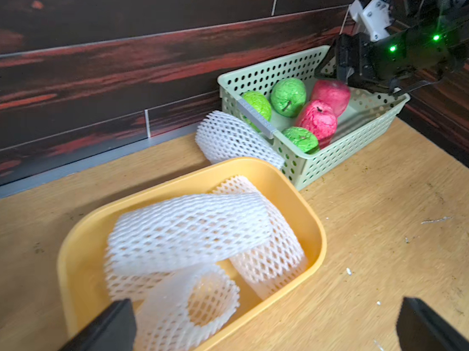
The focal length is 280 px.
[request] What forward advance puts the fingertips level with the yellow tray at (85, 277)? Give it in metres. Digits only.
[reply] 0.135
[request] Lateral offset, tool tip to the yellow tray at (85, 277)? Give it in metres. Digits only. Count right as positive.
[reply] -0.173
